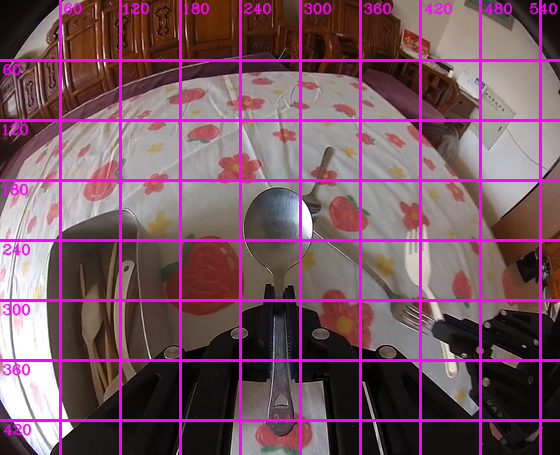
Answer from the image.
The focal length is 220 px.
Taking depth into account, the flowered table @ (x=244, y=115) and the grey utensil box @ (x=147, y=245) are 26 centimetres apart.
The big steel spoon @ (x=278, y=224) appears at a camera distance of 13 centimetres.
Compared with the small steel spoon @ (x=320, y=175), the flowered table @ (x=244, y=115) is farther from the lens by 5 centimetres.
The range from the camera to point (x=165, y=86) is 37 centimetres.
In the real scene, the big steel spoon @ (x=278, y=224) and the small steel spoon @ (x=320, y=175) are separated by 16 centimetres, point to point.
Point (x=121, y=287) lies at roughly 15 centimetres from the camera.
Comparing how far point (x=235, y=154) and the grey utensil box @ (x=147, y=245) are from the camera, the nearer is the grey utensil box @ (x=147, y=245).
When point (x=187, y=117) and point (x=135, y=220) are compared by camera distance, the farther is point (x=187, y=117).
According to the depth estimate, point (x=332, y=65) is 51 centimetres from the camera.
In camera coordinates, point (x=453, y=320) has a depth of 12 centimetres.
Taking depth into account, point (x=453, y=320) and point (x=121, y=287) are 28 centimetres apart.
